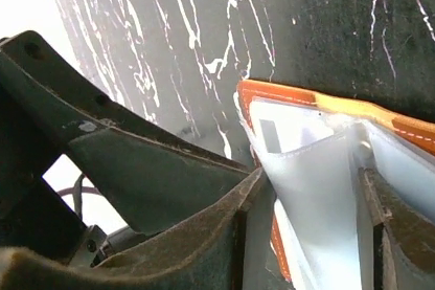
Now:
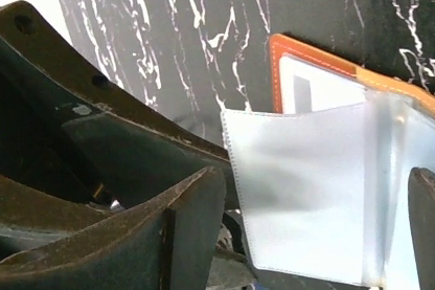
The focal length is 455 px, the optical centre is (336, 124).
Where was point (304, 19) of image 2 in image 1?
[317, 56]
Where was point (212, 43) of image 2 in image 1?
[210, 68]
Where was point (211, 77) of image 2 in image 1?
[211, 105]
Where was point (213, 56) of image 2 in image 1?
[212, 82]
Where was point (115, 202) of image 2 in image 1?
hidden
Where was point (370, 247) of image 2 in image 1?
out of view
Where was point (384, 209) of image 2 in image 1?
out of view
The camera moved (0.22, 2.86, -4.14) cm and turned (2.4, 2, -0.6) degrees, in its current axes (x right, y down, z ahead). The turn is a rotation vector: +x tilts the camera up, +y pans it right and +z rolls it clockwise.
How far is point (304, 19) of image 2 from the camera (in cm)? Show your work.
Same point in image 1: (317, 56)
Lens distortion: small
Corrected for the turn = (317, 56) rotated by (-2.4, -2, 0.6) degrees = (302, 75)
Parallax in y = 75 - 19 = 56 px
Pixels from centre = 75 - 124 = -49 px
Depth = (focal length * move down - pixels from centre * move ahead) / parallax = (455 * 2.86 - (-49) * (-4.14)) / 56 = (1301.3 - 202.86) / 56 = 1098.44 / 56 = 19.6 cm
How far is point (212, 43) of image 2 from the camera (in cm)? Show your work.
Same point in image 1: (210, 68)
Lens distortion: small
Corrected for the turn = (210, 68) rotated by (-2.4, -2, 0.6) degrees = (194, 85)
Parallax in y = 85 - 43 = 42 px
Pixels from centre = 85 - 124 = -39 px
Depth = (focal length * move down - pixels from centre * move ahead) / parallax = (455 * 2.86 - (-39) * (-4.14)) / 42 = (1301.3 - 161.46) / 42 = 1139.84 / 42 = 27.1 cm
